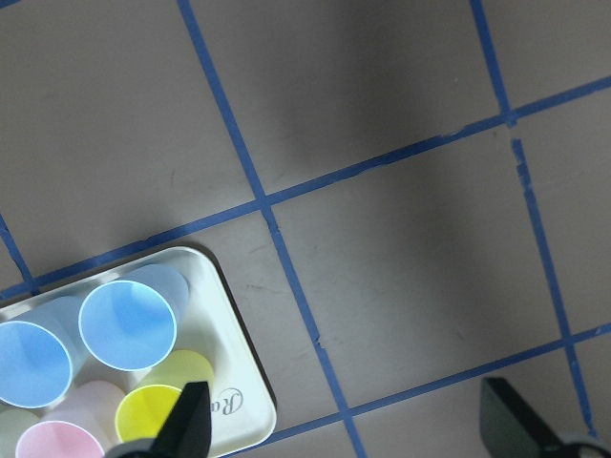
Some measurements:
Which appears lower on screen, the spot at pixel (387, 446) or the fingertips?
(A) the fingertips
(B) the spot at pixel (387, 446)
(B)

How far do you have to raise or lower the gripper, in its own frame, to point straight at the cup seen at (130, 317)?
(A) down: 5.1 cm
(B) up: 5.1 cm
(A)

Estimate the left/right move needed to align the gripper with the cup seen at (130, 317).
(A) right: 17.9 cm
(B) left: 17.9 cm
(B)

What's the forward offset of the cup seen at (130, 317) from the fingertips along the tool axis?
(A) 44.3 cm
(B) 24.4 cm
(B)

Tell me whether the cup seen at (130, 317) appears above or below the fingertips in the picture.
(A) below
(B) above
(B)

